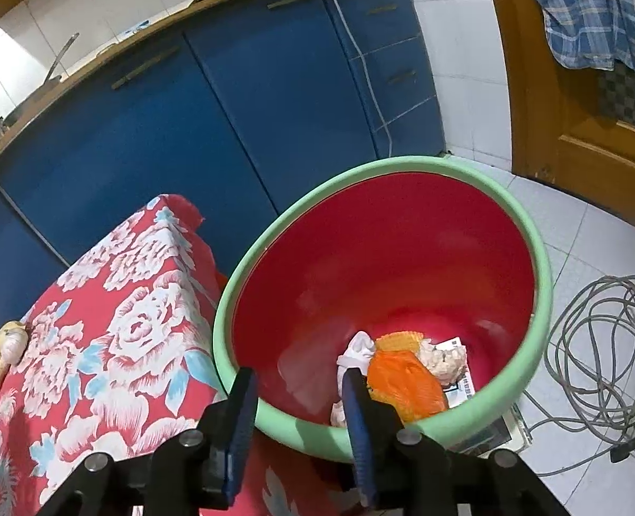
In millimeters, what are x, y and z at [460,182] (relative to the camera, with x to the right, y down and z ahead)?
(118, -65, 246)

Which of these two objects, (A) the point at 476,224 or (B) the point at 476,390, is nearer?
(A) the point at 476,224

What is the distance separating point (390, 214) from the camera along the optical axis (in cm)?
31.4

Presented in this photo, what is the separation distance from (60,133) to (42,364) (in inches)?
17.05

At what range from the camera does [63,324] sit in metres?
0.29

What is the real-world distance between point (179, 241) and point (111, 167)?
354mm

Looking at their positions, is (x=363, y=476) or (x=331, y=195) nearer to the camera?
(x=363, y=476)

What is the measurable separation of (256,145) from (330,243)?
1.589 feet

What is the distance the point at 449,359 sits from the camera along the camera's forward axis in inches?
13.01

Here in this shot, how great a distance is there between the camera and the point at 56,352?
10.11 inches

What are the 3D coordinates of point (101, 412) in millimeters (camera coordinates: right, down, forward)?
(-159, 110, 179)

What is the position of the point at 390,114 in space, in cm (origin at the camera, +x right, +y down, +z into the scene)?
(23.3, -45.9, 94.0)

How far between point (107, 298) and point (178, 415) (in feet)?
0.63

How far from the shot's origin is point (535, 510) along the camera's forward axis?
4.3 centimetres

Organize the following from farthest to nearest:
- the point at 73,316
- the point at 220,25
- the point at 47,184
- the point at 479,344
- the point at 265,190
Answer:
the point at 265,190, the point at 220,25, the point at 47,184, the point at 479,344, the point at 73,316

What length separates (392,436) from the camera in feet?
0.25

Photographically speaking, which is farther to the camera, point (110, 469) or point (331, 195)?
point (331, 195)

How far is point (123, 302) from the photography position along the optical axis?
26.7 centimetres

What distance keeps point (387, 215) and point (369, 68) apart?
72.4 centimetres

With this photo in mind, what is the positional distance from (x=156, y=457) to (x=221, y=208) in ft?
2.31

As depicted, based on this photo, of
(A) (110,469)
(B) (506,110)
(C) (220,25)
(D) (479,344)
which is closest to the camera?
(A) (110,469)

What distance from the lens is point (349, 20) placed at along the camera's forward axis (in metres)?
0.71

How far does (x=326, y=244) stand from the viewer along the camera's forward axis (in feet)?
1.08
